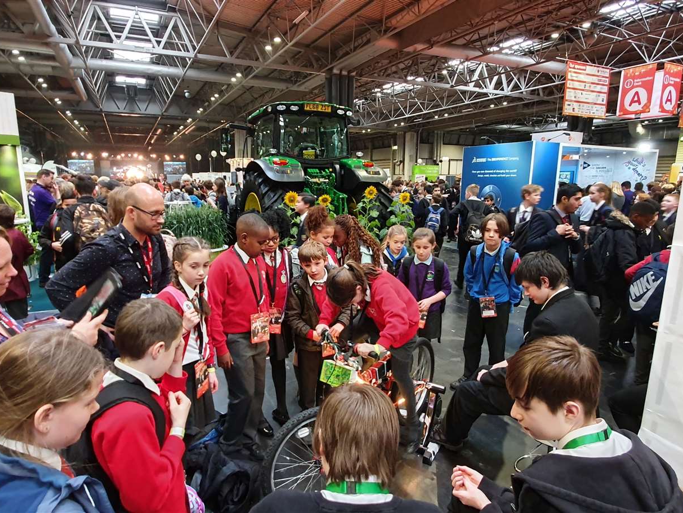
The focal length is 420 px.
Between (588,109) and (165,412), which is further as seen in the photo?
(588,109)

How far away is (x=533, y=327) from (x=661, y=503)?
1.28m

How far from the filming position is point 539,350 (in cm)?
139

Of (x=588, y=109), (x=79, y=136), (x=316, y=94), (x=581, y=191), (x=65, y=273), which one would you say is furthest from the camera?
(x=79, y=136)

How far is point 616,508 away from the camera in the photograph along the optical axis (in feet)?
3.60

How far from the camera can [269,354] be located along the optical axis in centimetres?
296

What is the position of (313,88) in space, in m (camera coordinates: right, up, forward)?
(-1.01, 5.80, 14.51)

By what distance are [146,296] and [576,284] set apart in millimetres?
4459

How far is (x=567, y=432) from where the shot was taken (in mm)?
1346

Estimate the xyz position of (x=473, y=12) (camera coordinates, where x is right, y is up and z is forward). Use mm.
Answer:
(2375, 4445, 7808)

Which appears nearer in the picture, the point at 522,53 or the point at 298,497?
the point at 298,497

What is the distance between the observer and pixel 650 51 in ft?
39.4

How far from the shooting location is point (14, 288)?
11.4 feet

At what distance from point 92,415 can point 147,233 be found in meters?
1.16

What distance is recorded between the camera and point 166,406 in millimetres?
1600

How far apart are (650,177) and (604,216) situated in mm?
9183

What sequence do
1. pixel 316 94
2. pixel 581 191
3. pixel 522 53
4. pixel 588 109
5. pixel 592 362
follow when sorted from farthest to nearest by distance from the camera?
pixel 316 94 → pixel 522 53 → pixel 588 109 → pixel 581 191 → pixel 592 362

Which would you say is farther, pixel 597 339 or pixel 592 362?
pixel 597 339

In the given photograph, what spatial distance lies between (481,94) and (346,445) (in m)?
18.5

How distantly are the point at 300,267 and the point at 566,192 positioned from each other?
3425mm

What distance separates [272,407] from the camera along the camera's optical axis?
130 inches

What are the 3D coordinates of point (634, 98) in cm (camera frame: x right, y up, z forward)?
(610, 331, 919)

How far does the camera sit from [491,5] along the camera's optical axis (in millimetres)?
7548
